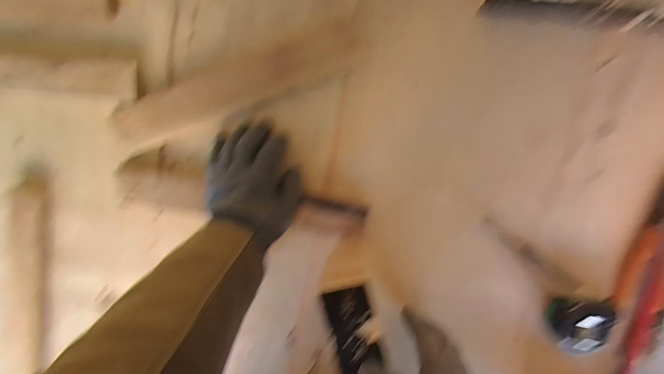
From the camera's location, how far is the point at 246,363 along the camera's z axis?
1.428 ft

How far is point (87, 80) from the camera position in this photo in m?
0.379

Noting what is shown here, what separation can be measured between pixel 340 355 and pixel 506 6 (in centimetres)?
44.1

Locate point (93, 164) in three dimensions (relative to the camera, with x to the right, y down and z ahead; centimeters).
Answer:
(-33.9, -3.2, 41.7)

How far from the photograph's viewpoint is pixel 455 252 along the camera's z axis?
39.1 centimetres

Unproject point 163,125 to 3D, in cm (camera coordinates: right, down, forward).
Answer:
(-23.1, -8.4, 40.3)

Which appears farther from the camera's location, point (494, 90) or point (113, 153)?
point (113, 153)

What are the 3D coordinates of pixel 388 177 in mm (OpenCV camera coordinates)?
(76, -12, 390)

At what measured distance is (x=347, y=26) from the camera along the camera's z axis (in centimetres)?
36.8

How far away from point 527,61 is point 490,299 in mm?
295

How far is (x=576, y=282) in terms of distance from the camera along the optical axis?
386 mm

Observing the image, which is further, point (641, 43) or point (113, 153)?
point (113, 153)

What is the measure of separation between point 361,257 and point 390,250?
0.136ft

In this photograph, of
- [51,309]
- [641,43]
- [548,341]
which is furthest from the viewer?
[51,309]

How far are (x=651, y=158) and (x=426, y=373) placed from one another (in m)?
0.372

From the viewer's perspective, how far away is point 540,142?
366 mm

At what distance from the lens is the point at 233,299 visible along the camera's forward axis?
0.976 feet

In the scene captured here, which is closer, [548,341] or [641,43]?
[641,43]

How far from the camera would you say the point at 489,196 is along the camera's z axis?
0.386m

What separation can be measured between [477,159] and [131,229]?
1.626 feet

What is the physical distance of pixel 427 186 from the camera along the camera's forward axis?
39.7 centimetres

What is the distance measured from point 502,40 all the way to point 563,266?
29.8 centimetres

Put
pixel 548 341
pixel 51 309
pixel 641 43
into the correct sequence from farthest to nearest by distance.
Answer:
pixel 51 309
pixel 548 341
pixel 641 43
